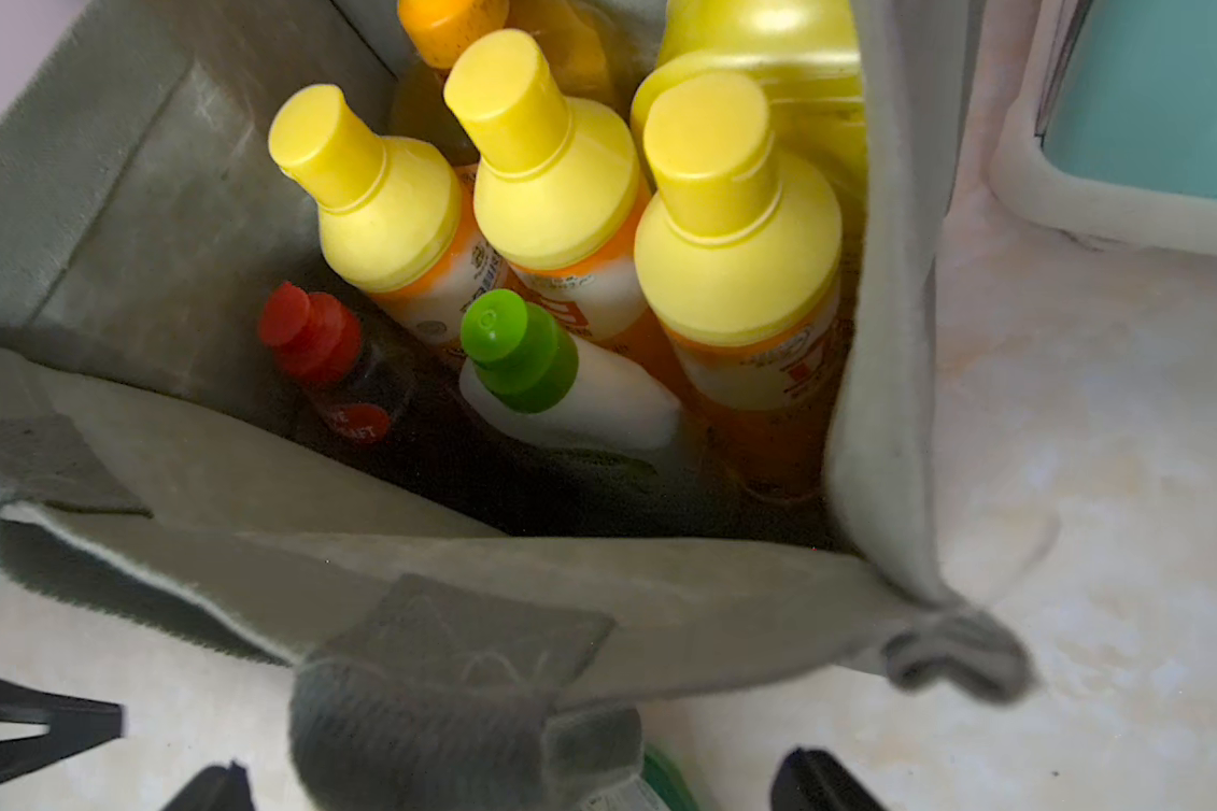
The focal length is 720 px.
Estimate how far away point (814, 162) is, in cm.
20.5
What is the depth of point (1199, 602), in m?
0.28
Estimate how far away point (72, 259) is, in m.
0.20
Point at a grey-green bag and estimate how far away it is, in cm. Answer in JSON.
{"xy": [100, 449], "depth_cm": 16.5}
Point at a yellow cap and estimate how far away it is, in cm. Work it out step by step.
Location: (386, 188)
Opposite edges: (321, 245), (389, 138)
Size in the image = sqrt((389 - 321)**2 + (245 - 138)**2) = 127 px
Actual size ~ 4.2 cm
Depth = focal length * actual size / size in the image = 720 * 4.2 / 127 = 23.8 cm
